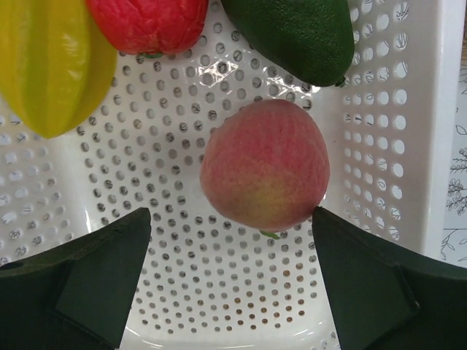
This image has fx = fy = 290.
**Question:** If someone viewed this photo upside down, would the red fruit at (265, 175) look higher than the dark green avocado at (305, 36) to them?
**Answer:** Yes

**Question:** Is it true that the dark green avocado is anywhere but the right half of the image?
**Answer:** No

